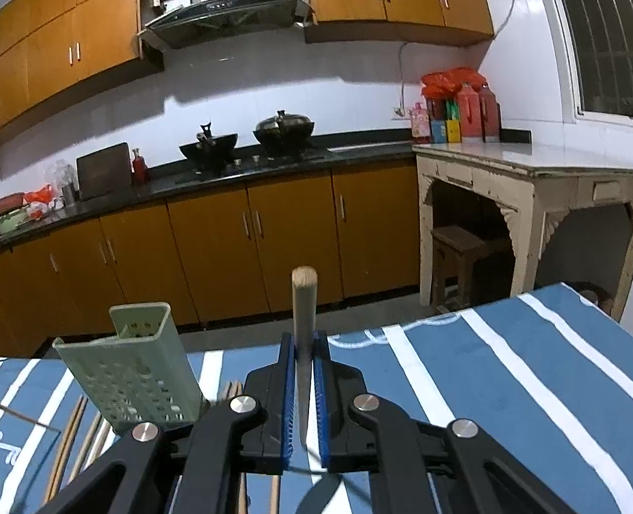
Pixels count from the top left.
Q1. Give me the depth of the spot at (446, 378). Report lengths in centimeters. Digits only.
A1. 34.4

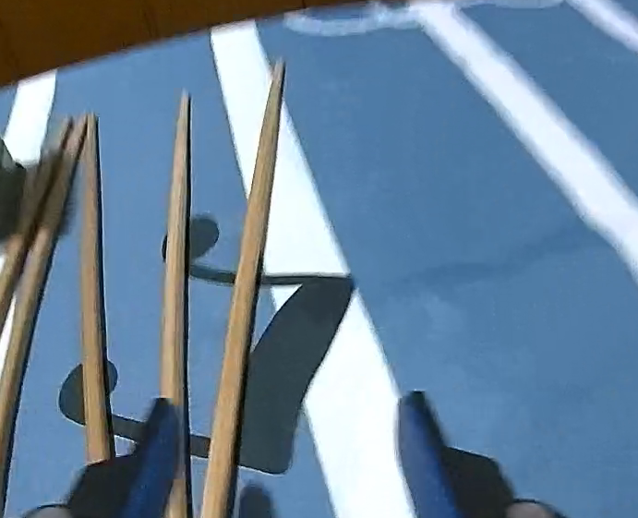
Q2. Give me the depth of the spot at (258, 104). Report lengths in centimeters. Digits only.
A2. 28.5

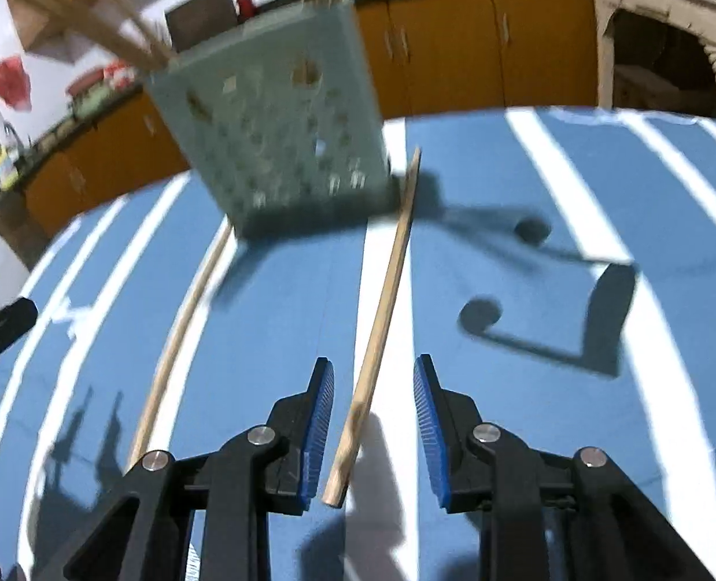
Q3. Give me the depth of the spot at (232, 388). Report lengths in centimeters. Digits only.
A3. 17.3

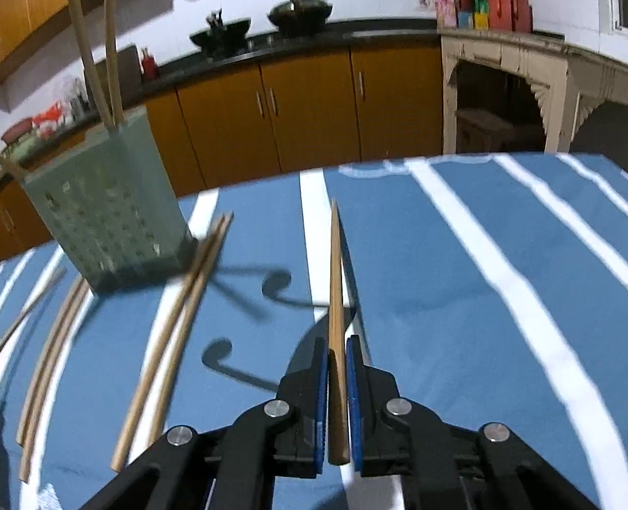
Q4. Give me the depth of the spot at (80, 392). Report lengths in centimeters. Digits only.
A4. 18.3

